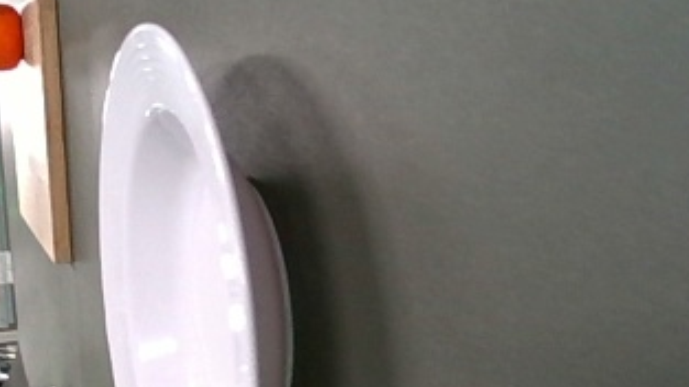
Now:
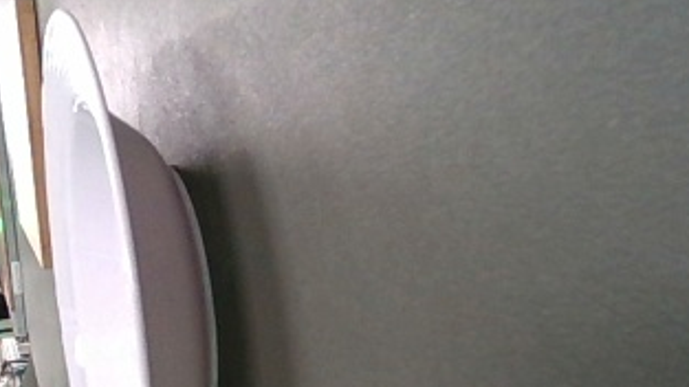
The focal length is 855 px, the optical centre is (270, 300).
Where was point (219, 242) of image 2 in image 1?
[303, 254]
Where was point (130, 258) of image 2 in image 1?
[242, 269]
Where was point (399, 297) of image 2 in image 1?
[537, 319]
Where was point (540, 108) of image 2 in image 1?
out of view
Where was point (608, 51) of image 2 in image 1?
out of view
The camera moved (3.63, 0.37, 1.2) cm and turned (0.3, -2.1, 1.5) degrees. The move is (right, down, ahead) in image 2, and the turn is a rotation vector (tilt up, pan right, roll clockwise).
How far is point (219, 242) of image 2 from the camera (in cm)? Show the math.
Same point in image 1: (303, 254)
Lens distortion: small
With the camera's turn undone = (303, 254) rotated by (-0.3, 2.1, -1.5) degrees = (333, 257)
Shift in x = 333 - 219 = 114 px
Pixels from centre = 333 - 270 = 63 px
Depth = (focal length * move right - pixels from centre * move ahead) / shift = (855 * 3.63 - 63 * 1.2) / 114 = (3103.65 - 75.6) / 114 = 3028.05 / 114 = 26.6 cm
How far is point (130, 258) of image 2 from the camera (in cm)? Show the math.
Same point in image 1: (242, 269)
Lens distortion: small
With the camera's turn undone = (242, 269) rotated by (-0.3, 2.1, -1.5) degrees = (273, 274)
Shift in x = 273 - 130 = 143 px
Pixels from centre = 273 - 270 = 3 px
Depth = (focal length * move right - pixels from centre * move ahead) / shift = (855 * 3.63 - 3 * 1.2) / 143 = (3103.65 - 3.6) / 143 = 3100.05 / 143 = 21.7 cm
